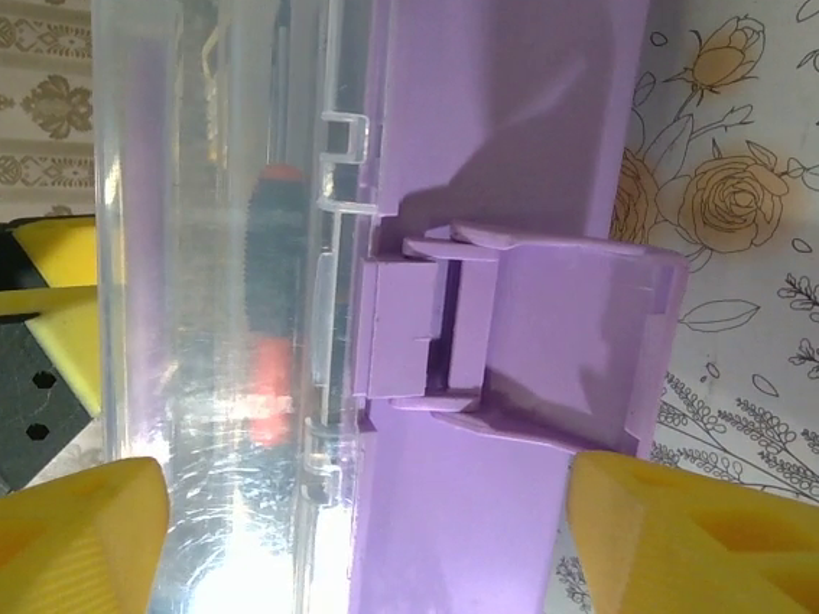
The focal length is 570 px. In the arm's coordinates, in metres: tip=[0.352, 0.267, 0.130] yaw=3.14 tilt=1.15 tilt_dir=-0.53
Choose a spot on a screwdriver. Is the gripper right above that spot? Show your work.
Screwdriver: at (273, 253)
Where the gripper would land: (587, 438)
Error right in the picture ≈ -0.029 m
Error up in the picture ≈ 0.040 m
Picture right, in the arm's axes = (cos(yaw), sin(yaw)) = (cos(3.14), sin(3.14)) = (-1.000, 0.002)
Picture up, in the arm's axes = (-sin(yaw), cos(yaw)) = (-0.002, -1.000)
Move = error right × picture right + error up × picture up = -0.029 × (-1.000, 0.002) + 0.040 × (-0.002, -1.000) = (0.029, -0.040) m
Goal = tip + move = (0.352, 0.267) + (0.029, -0.040) = (0.381, 0.227) m
Distance to move = √(0.029² + (-0.040)²) = 0.049 m
Lined up (within 0.02 m)? 0.049 ≥ 0.02, so no
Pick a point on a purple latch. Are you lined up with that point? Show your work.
Purple latch: at (473, 340)
Where the gripper would land: (587, 438)
Error right in the picture ≈ -0.016 m
Error up in the picture ≈ 0.020 m
Picture right, in the arm's axes = (cos(yaw), sin(yaw)) = (cos(3.14), sin(3.14)) = (-1.000, 0.002)
Picture up, in the arm's axes = (-sin(yaw), cos(yaw)) = (-0.002, -1.000)
Move = error right × picture right + error up × picture up = -0.016 × (-1.000, 0.002) + 0.020 × (-0.002, -1.000) = (0.016, -0.020) m
Goal = tip + move = (0.352, 0.267) + (0.016, -0.020) = (0.368, 0.247) m
Distance to move = √(0.016² + (-0.020)²) = 0.026 m
Lined up (within 0.02 m)? 0.026 ≥ 0.02, so no
